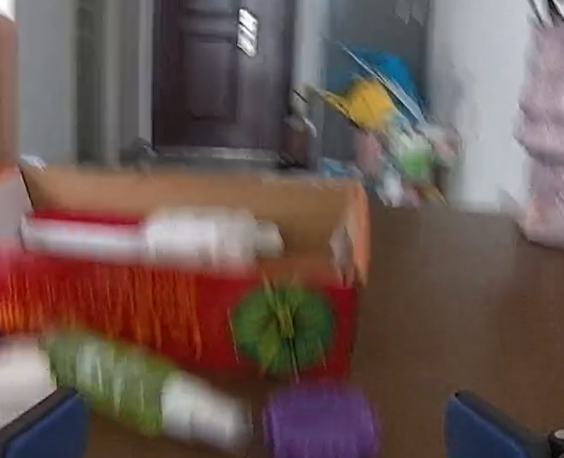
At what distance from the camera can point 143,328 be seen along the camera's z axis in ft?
1.17

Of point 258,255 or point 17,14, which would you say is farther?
point 17,14

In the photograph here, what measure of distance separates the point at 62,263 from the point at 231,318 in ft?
0.34

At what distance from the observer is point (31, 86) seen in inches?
118.81

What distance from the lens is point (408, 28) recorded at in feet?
9.98

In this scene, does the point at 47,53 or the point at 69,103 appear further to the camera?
the point at 69,103

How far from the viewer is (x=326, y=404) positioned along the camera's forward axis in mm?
303

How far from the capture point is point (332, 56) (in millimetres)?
3078

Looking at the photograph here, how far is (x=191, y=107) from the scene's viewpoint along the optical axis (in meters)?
4.92

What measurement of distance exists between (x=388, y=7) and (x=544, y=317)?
283.7 centimetres

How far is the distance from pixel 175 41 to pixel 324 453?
4.86 meters

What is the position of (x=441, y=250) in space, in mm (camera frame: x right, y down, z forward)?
(155, 20, 607)

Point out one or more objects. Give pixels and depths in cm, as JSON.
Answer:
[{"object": "green-labelled bottle", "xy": [139, 387], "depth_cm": 29.9}, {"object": "red cardboard box", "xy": [114, 299], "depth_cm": 35.2}, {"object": "white jar", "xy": [14, 384], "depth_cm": 28.5}, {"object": "purple ribbed cylinder", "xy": [320, 433], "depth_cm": 27.8}, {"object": "white bottle", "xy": [206, 234], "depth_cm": 48.3}]

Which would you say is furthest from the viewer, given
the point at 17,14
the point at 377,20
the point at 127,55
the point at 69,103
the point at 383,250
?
the point at 127,55

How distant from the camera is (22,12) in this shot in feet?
9.24

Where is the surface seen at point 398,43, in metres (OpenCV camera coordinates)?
(0.584, -0.932, 3.070)

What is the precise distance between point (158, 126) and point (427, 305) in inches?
185.71

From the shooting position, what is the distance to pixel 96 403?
310 mm
